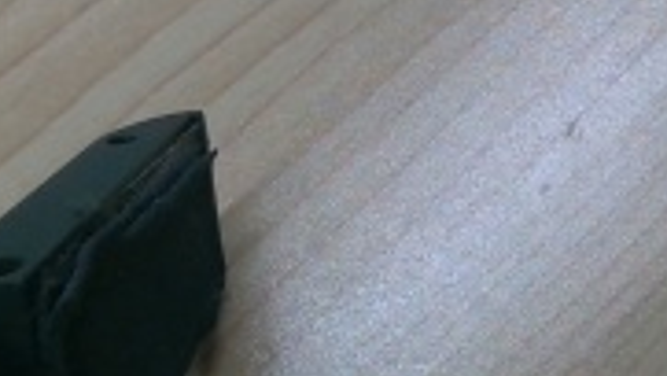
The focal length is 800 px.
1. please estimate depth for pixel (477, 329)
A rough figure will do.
roughly 10 cm
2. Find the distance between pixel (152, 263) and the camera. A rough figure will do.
roughly 8 cm
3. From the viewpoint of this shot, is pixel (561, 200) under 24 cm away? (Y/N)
Y
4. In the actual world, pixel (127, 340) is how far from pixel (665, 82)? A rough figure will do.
roughly 8 cm
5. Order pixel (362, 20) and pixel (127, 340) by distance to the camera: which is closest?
pixel (127, 340)
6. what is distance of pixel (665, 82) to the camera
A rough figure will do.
roughly 11 cm
